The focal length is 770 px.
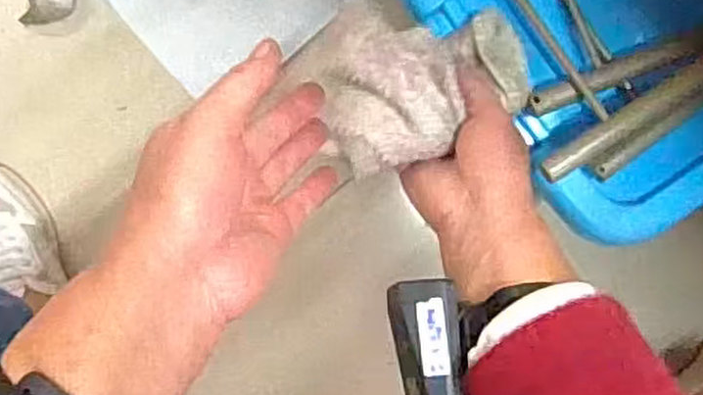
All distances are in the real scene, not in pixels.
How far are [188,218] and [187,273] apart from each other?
2.1cm

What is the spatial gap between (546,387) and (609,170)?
0.635ft

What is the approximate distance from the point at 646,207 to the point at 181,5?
1.534 ft

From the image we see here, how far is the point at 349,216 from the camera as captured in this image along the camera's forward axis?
2.433ft

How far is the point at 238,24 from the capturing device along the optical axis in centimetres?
74.5

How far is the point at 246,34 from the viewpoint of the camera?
744 millimetres

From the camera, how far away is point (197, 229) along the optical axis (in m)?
0.288

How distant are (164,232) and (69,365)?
0.054 meters

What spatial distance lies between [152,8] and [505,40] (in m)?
0.393

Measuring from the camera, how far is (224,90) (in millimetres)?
310

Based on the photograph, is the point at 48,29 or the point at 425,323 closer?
the point at 425,323

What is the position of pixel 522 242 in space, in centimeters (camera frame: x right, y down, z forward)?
(9.0, 2.4, 40.4)

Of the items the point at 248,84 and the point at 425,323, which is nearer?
the point at 248,84

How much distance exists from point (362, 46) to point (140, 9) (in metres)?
0.376

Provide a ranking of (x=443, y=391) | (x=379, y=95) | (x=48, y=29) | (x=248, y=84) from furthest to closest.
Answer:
(x=48, y=29)
(x=379, y=95)
(x=443, y=391)
(x=248, y=84)

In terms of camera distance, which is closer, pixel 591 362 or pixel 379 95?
pixel 591 362

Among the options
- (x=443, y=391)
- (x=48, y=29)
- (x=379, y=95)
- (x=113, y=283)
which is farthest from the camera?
(x=48, y=29)

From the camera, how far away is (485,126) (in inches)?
17.34

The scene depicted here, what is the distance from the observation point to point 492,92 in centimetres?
46.2

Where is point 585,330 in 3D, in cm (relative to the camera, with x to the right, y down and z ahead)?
(10.8, 6.2, 35.4)

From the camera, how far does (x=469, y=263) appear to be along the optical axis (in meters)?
0.408

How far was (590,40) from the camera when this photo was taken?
491mm

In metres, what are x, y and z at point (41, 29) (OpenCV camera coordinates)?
(-0.291, -0.157, 0.726)
